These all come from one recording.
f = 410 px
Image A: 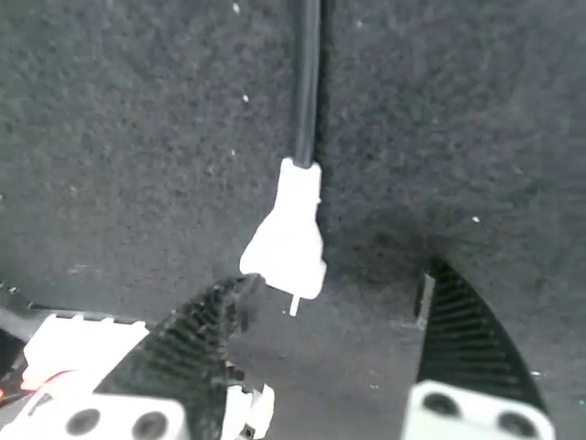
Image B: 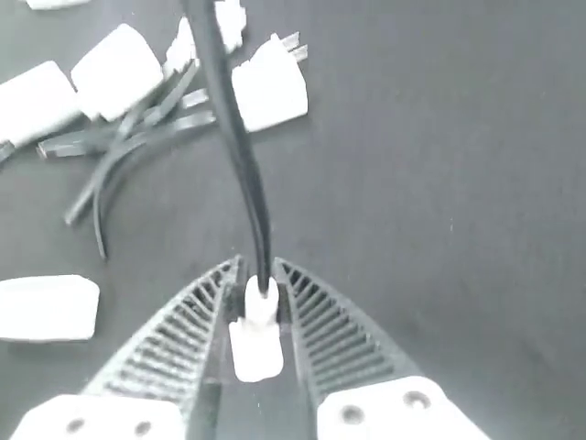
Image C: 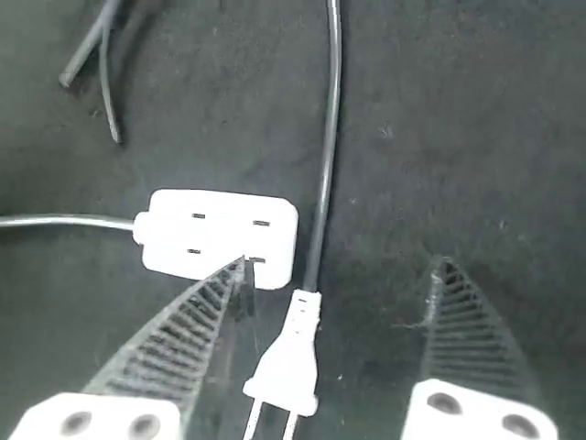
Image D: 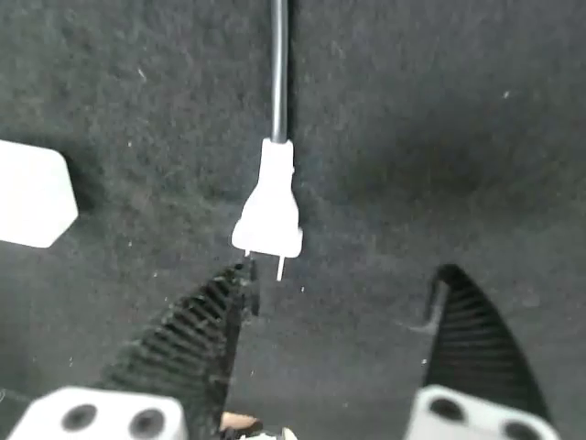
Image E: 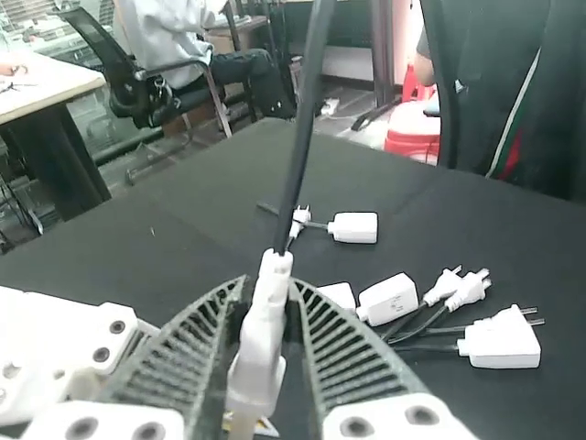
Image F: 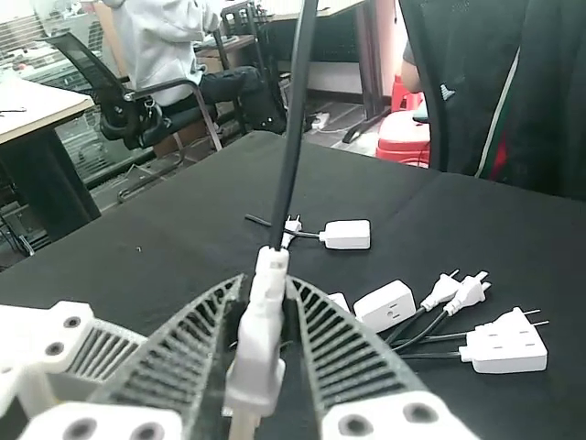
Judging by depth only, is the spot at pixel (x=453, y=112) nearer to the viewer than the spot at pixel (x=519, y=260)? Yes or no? No.
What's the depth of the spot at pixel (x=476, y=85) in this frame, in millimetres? 542
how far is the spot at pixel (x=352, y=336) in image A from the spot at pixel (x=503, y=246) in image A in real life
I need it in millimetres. 58
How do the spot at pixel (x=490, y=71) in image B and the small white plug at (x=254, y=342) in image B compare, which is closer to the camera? small white plug at (x=254, y=342) in image B
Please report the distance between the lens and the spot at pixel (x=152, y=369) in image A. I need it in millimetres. 87
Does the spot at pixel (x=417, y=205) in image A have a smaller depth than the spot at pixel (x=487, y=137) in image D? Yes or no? Yes.
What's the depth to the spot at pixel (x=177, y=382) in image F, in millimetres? 85
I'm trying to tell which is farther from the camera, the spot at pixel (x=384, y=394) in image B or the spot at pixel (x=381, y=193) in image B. spot at pixel (x=381, y=193) in image B
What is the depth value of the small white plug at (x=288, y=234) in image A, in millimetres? 110
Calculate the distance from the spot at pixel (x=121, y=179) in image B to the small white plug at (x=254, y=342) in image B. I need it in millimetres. 162
